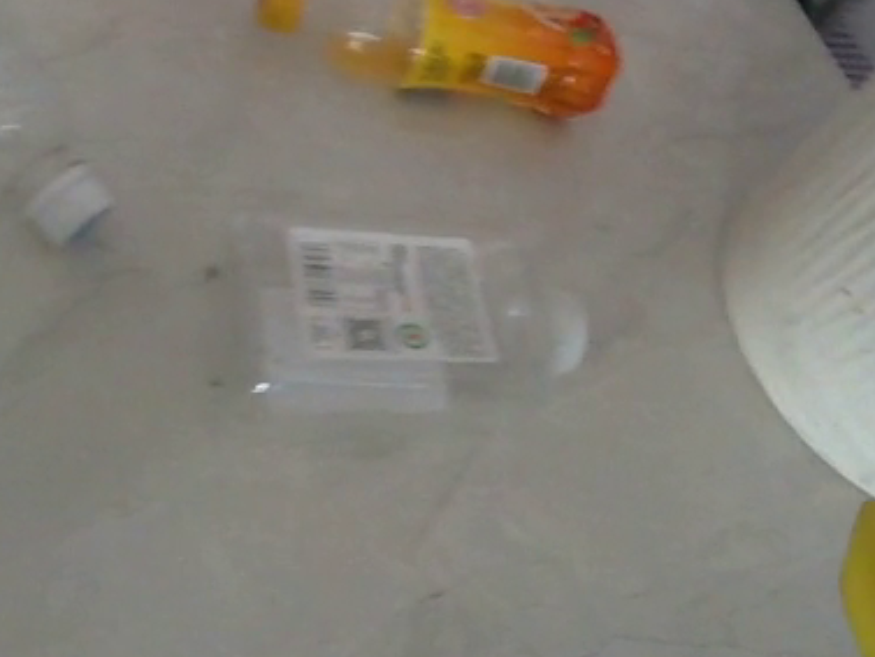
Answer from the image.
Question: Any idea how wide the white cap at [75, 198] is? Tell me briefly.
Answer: The white cap at [75, 198] has a width of 3.2 cm.

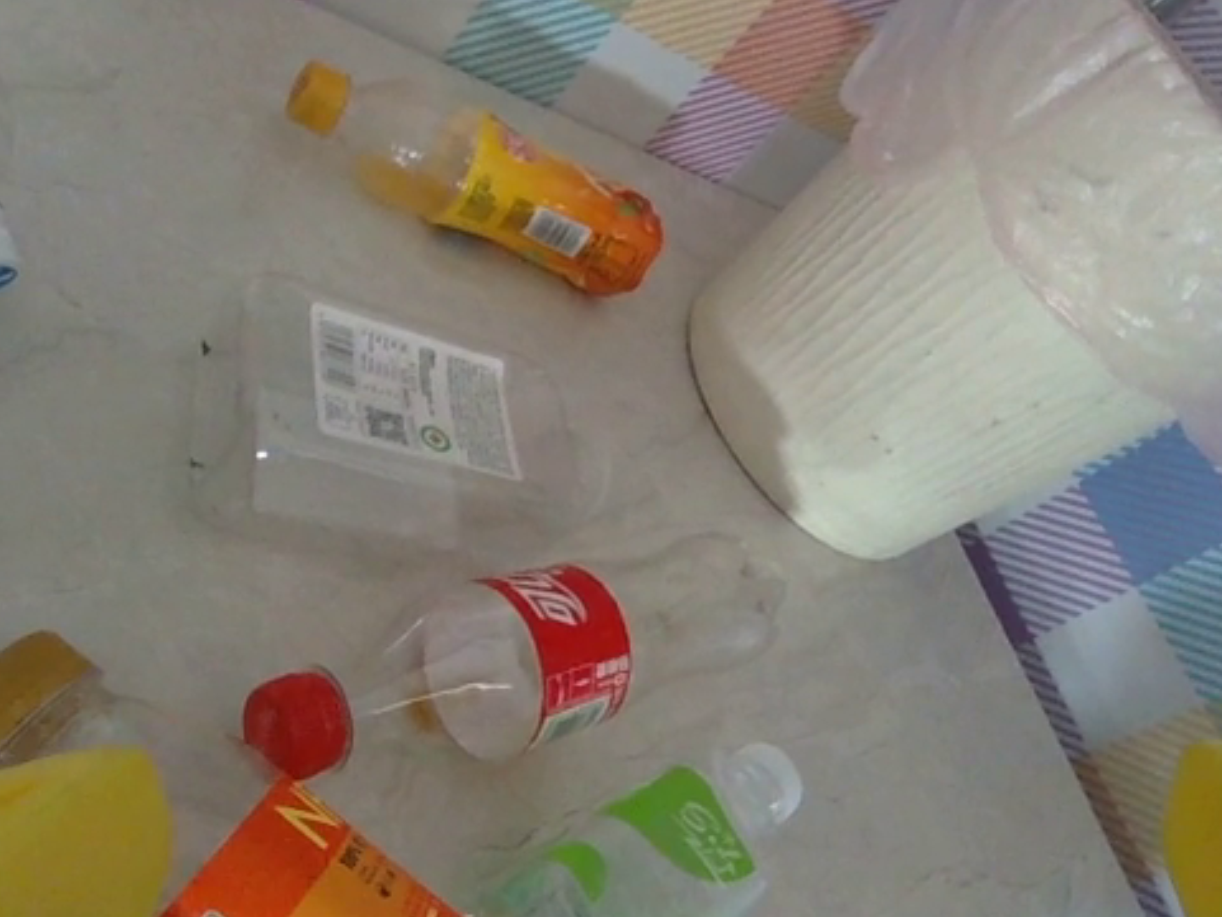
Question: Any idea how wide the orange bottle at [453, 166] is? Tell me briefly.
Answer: The orange bottle at [453, 166] has a width of 5.8 cm.

